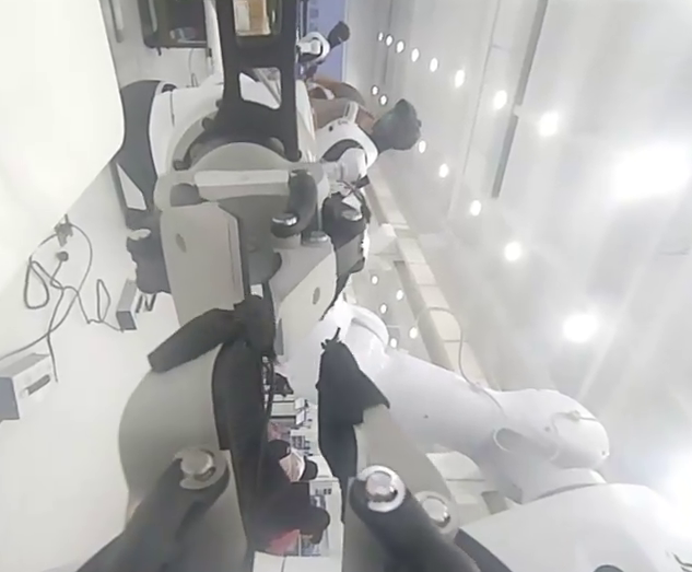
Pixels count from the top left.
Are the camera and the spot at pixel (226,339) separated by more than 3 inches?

yes

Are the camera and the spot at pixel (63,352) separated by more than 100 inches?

no

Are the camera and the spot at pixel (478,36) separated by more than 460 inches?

no

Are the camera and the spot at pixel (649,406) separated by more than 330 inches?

no

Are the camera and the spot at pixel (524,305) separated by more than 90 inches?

yes

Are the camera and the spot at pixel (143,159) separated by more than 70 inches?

yes

